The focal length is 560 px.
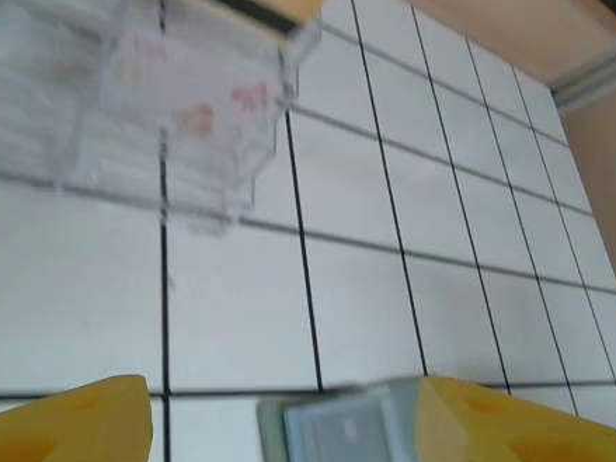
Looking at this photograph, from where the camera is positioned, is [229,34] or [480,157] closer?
[229,34]

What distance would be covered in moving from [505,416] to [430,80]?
0.52 meters

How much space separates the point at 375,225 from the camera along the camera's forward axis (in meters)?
0.42

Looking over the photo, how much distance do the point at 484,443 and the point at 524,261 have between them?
0.51 m

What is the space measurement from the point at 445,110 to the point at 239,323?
0.35m

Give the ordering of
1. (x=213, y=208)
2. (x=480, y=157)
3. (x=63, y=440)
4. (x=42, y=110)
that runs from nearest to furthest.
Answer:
(x=63, y=440), (x=42, y=110), (x=213, y=208), (x=480, y=157)

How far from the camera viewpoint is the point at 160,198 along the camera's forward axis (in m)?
0.30

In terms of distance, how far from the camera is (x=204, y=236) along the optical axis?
31.3cm

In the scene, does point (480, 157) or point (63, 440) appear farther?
point (480, 157)

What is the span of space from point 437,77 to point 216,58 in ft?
1.20

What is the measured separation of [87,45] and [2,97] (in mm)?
63

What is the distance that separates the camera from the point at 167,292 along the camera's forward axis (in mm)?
286

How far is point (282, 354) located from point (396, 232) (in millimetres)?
155

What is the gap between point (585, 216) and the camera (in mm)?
696

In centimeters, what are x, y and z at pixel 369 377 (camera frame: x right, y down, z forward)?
(3.9, 9.2, 36.0)

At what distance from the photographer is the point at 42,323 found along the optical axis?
0.24 meters

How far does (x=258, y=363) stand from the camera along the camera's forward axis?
0.31 meters

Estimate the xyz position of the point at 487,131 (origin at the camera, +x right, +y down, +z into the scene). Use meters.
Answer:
(0.193, -0.108, 0.603)

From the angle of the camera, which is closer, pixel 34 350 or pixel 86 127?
pixel 34 350

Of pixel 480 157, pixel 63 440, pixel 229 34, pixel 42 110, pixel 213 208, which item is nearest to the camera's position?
pixel 63 440

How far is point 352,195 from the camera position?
41.4 cm

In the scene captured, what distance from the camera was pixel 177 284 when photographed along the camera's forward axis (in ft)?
0.96

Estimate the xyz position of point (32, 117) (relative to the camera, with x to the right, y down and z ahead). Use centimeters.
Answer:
(-13.7, -5.7, 26.6)
